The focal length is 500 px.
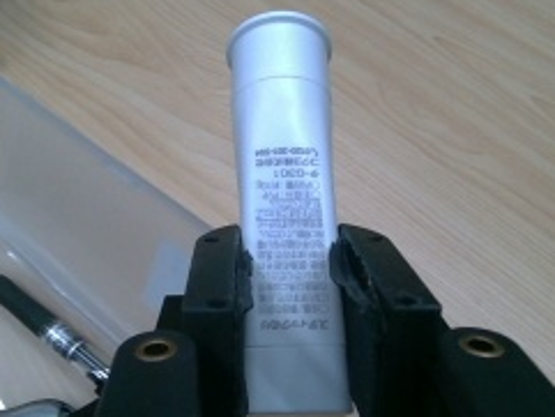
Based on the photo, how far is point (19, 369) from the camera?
211mm

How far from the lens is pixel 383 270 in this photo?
0.084 m

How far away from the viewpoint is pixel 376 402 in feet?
0.248

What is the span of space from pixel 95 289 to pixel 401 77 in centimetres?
22.4

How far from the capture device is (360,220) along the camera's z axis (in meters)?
0.262

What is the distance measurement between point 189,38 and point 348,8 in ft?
0.377

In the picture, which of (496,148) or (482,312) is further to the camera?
(496,148)

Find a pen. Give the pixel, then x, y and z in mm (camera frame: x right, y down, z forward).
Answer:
(31,309), at (-112, 46, 218)

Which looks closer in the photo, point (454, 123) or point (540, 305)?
point (540, 305)

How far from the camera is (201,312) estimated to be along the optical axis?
7.2cm

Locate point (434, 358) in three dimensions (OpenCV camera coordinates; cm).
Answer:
(2.2, 2.1, 7.2)

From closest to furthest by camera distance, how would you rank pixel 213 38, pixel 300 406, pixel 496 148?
pixel 300 406, pixel 496 148, pixel 213 38

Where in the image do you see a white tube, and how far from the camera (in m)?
(284,173), 0.105 m

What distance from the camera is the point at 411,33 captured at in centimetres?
34.8

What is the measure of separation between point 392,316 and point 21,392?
0.637 feet

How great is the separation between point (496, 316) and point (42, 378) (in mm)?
206

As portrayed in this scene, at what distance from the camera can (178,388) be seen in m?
0.060

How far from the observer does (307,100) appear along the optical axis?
0.115 metres

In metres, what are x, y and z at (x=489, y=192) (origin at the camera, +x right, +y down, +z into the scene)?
(0.113, -0.008, 0.275)
